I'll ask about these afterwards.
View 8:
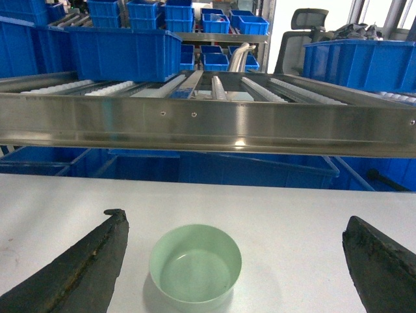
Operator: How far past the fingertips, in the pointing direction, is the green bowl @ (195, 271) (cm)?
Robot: 16.4 centimetres
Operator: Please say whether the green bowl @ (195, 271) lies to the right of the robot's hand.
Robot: No
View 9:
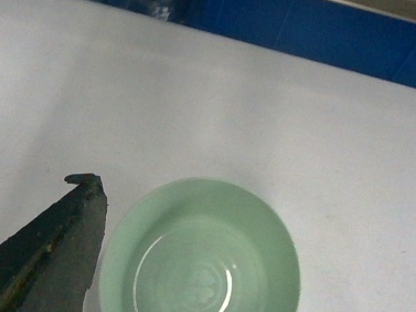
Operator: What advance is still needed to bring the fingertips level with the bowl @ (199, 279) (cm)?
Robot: 11.7 centimetres
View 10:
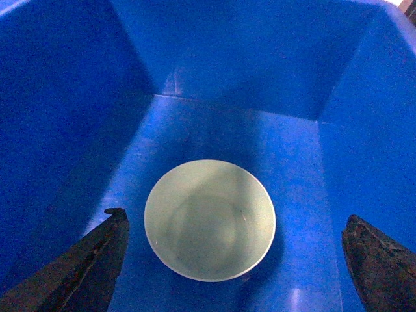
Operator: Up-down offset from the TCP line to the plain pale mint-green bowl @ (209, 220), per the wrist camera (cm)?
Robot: Down by 12.4 centimetres
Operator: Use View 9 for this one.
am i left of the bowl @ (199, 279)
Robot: No
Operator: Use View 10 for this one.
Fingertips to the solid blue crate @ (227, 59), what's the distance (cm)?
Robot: 29.7 centimetres
